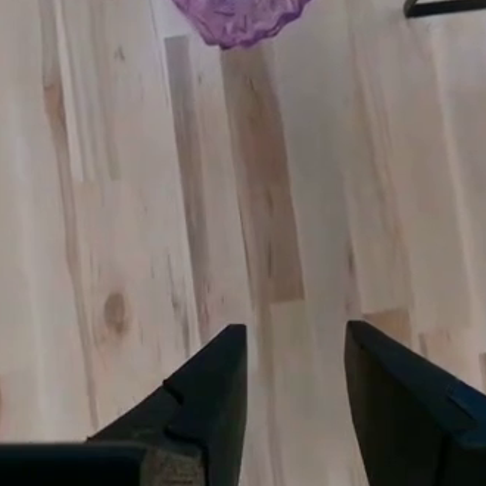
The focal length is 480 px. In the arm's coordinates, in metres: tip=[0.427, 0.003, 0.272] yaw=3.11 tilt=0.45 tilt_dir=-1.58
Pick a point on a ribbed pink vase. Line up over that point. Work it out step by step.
Ribbed pink vase: at (237, 19)
Spot straight below the gripper: (269, 317)
Gap right in the image: about -0.019 m
Gap up in the image: about 0.132 m
Image right, in the arm's axes = (cos(yaw), sin(yaw)) = (cos(3.11), sin(3.11)) = (-1.000, 0.032)
Image up, in the arm's axes = (-sin(yaw), cos(yaw)) = (-0.032, -1.000)
Move = gap right * image right + gap up * image up = -0.019 * (-1.000, 0.032) + 0.132 * (-0.032, -1.000) = (0.015, -0.133) m
New position = tip + move = (0.427, 0.003) + (0.015, -0.133) = (0.442, -0.130) m
Distance to move = sqrt(0.015^2 + (-0.133)^2) = 0.134 m
Lined up already (within 0.02 m)? 0.134 >= 0.02, so no
